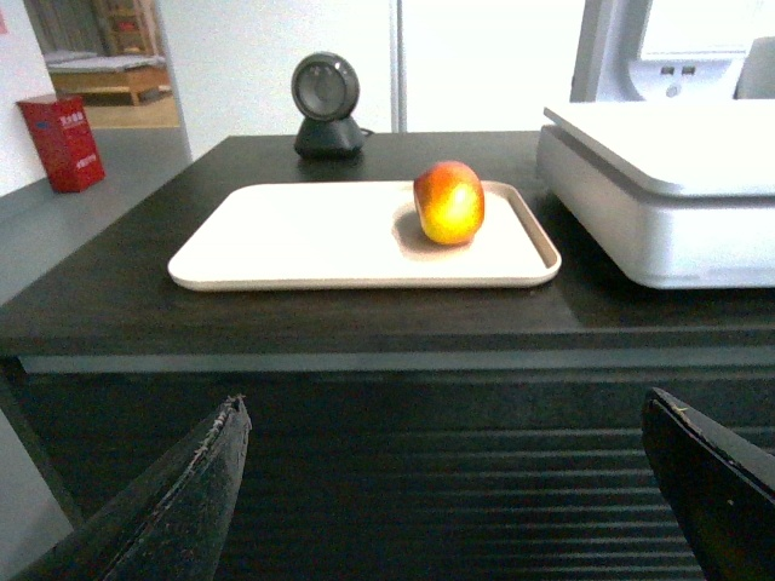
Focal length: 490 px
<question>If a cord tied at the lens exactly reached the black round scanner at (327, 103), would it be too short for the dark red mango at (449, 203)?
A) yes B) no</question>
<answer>B</answer>
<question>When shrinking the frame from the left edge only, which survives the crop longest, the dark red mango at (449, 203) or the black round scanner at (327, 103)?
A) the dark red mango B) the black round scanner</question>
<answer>A</answer>
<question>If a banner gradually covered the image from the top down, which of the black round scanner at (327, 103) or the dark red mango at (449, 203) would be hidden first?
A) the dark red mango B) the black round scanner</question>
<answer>B</answer>
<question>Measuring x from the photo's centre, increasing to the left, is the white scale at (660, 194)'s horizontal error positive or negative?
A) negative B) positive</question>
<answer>A</answer>
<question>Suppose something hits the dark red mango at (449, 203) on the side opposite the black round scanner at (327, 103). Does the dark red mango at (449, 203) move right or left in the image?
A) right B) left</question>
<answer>B</answer>
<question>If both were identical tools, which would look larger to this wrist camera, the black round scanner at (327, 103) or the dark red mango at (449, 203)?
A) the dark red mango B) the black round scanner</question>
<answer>A</answer>
